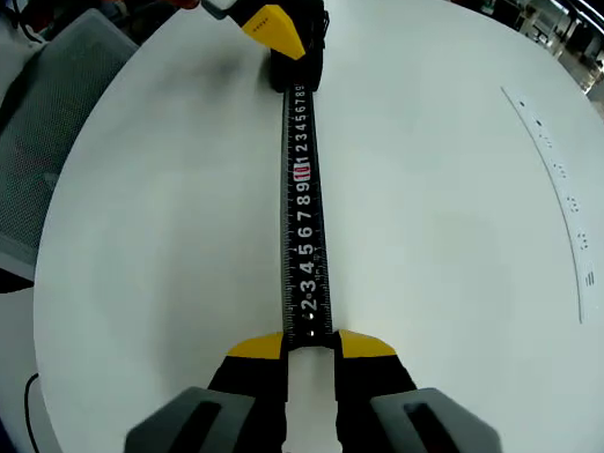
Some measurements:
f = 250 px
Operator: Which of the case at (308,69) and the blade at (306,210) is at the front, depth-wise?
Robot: The blade.
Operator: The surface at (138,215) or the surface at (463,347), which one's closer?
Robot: The surface at (463,347).
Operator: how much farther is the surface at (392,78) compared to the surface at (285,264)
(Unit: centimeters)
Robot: ~7.1 centimeters.
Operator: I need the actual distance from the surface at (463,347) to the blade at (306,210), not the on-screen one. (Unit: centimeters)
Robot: ~13.2 centimeters.
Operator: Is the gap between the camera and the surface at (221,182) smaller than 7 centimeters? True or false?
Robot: False.
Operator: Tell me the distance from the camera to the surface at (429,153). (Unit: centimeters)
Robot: ~16.4 centimeters.
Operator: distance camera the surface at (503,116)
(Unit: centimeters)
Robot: ~18.1 centimeters.
